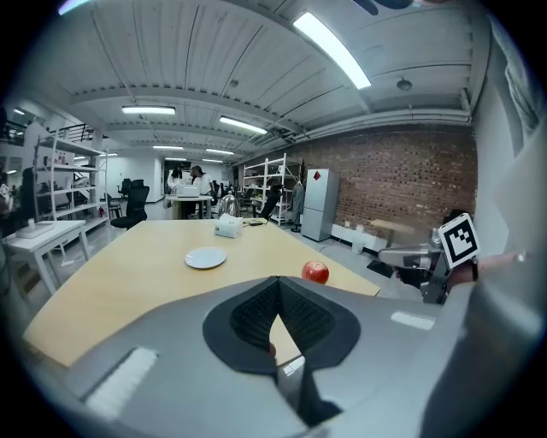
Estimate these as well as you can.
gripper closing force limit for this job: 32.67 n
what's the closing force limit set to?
32.67 n
Which is at less depth: the point @ (x=207, y=257) or point (x=278, y=157)?
the point @ (x=207, y=257)
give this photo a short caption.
a gripper reaches over a wooden table in a busy workshop-style office.
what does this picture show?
it's a wide view from a gripper over a light wood table with a few items on it, in a big room with shelves, a fridge and a brick wall.
Does point (x=224, y=146) or point (x=369, y=200) sit farther from the camera?
point (x=224, y=146)
is the point @ (x=316, y=272) further away than 20 centimeters from cam
yes
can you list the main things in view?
table, plate, apple, tissue box, fridge, shelves, gripper
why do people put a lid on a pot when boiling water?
it keeps the heat in so the water boils faster.
